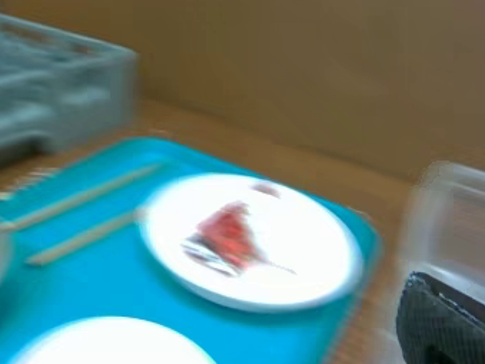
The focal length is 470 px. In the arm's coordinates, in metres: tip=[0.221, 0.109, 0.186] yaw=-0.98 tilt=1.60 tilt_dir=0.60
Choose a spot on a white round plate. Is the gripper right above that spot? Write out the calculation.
White round plate: pixel (100, 350)
Spot straight below the gripper: below the picture
Error right in the picture ≈ -0.029 m
Error up in the picture ≈ 0.124 m
Picture right, in the arm's axes = (cos(yaw), sin(yaw)) = (cos(-0.98), sin(-0.98)) = (0.557, -0.830)
Picture up, in the arm's axes = (-sin(yaw), cos(yaw)) = (0.830, 0.557)
Move = error right · picture right + error up · picture up = -0.029 · (0.557, -0.830) + 0.124 · (0.830, 0.557) = (0.087, 0.093) m
Goal = tip + move = (0.221, 0.109) + (0.087, 0.093) = (0.308, 0.202) m
Distance to move = √(0.087² + 0.093²) = 0.127 m
Lined up (within 0.02 m)? 0.127 ≥ 0.02, so no
